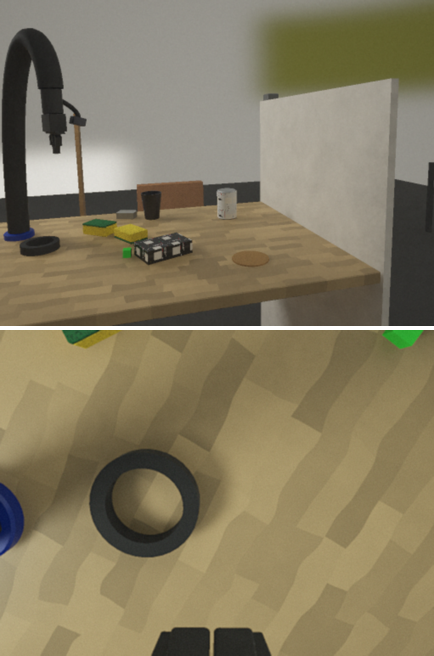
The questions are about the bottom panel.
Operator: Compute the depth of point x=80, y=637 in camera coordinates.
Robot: 42.5 centimeters
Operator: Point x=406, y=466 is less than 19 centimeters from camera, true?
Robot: no
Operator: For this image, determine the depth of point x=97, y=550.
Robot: 39.7 centimeters
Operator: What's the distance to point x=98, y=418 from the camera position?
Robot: 36.1 centimeters
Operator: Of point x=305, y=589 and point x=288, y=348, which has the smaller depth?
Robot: point x=288, y=348
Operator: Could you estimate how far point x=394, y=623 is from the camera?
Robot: 41.5 centimeters
